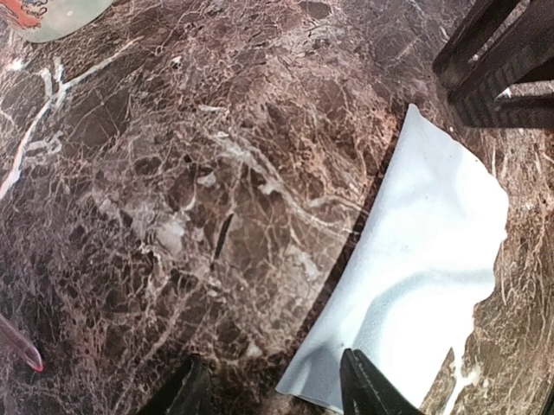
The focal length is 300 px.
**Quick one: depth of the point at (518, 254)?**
Close to 0.120 meters.

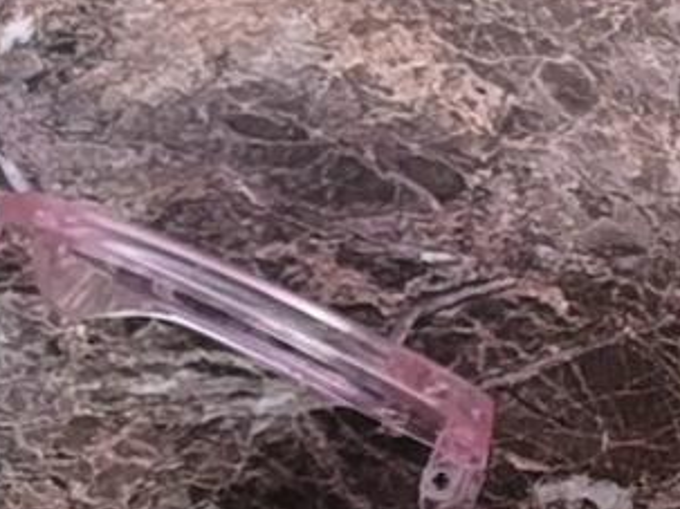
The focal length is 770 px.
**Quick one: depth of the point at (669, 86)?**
Close to 0.126 meters.

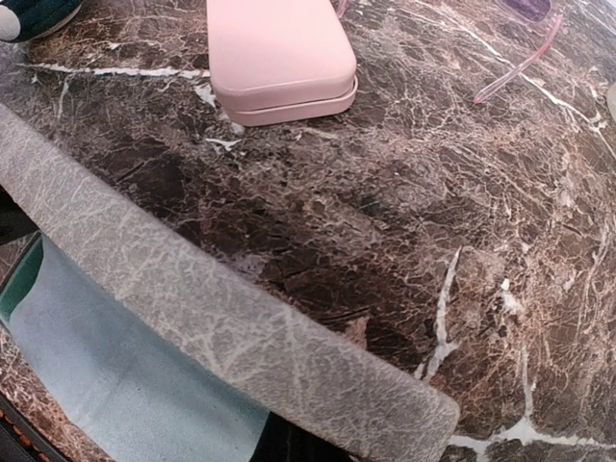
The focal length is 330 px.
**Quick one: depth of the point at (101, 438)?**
Close to 0.104 meters.

